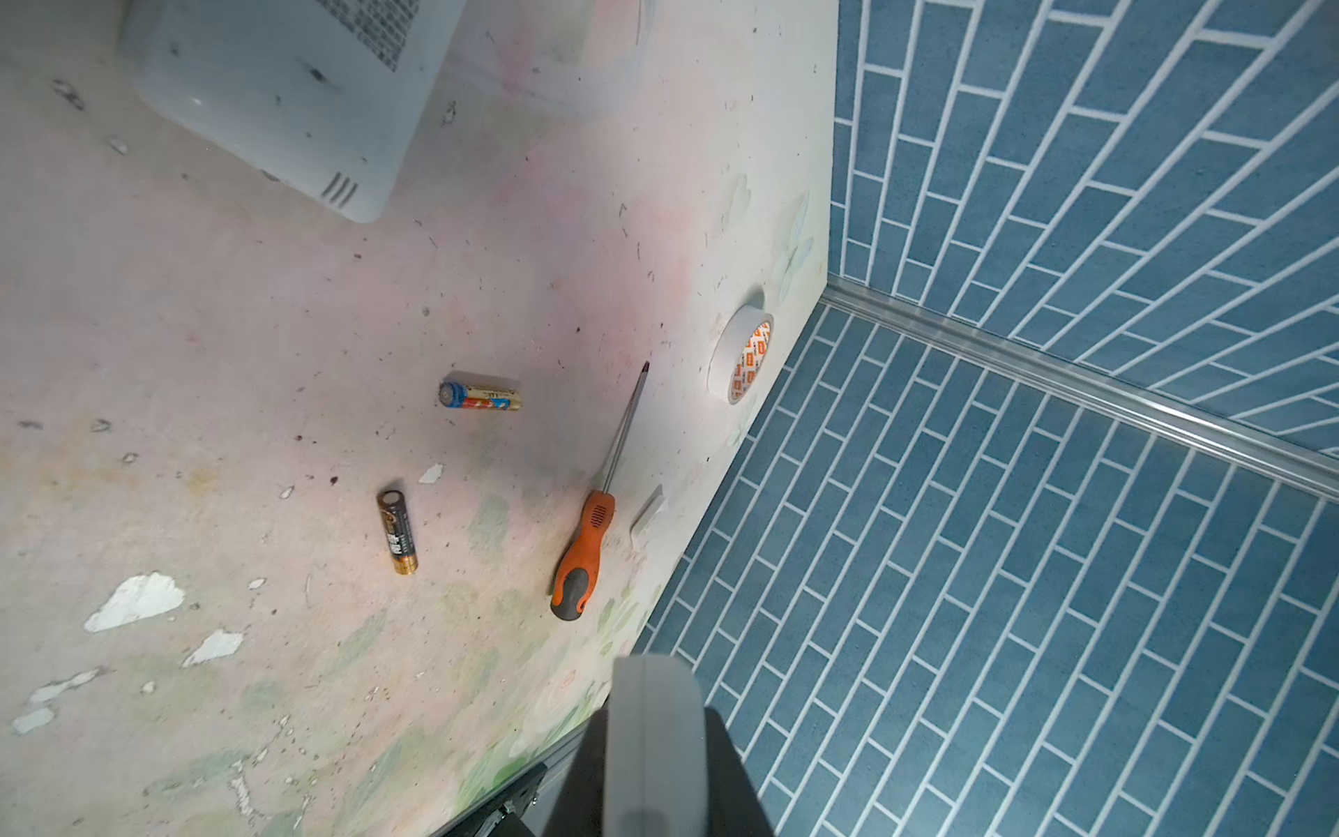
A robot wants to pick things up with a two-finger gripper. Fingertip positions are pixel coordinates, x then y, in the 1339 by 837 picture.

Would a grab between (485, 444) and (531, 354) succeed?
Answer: Yes

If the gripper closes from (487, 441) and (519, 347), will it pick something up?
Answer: Yes

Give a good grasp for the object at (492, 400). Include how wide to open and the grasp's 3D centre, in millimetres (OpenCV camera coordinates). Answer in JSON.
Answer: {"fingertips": [[469, 425], [490, 360]], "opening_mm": 31, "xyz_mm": [-81, -28, 222]}

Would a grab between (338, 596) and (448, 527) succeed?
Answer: Yes

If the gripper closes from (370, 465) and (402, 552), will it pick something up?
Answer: No

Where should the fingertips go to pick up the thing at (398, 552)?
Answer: [[358, 552], [423, 513]]

